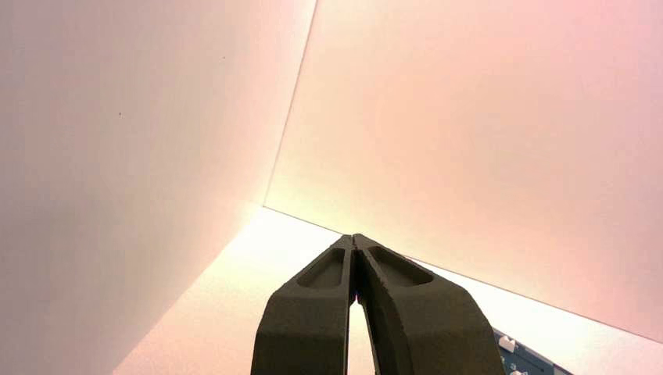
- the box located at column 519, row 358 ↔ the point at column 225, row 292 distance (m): 0.424
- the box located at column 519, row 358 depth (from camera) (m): 0.444
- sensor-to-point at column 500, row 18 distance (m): 0.598
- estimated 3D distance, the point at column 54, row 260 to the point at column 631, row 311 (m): 1.000
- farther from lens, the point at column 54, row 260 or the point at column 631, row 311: point at column 631, row 311
